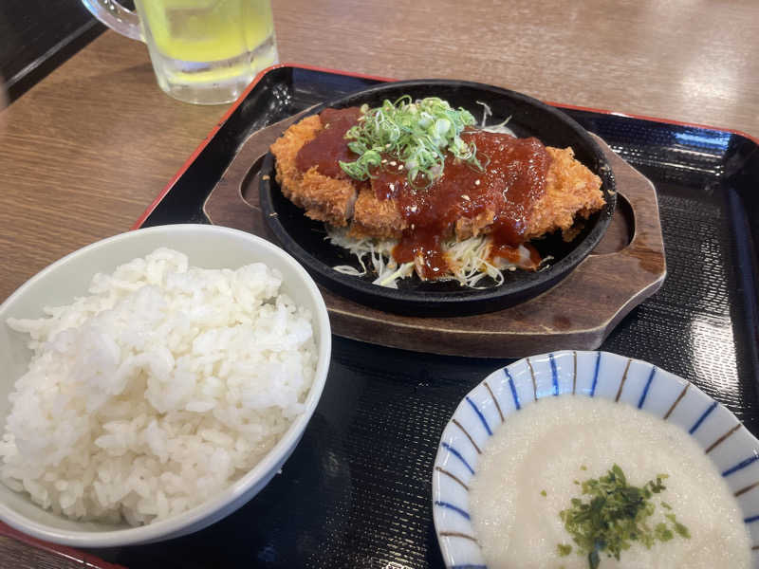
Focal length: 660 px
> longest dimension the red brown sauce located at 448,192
14.0 cm
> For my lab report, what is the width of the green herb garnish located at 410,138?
7.6 cm
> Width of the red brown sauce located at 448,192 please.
8.6 cm
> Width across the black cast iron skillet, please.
19.6 cm
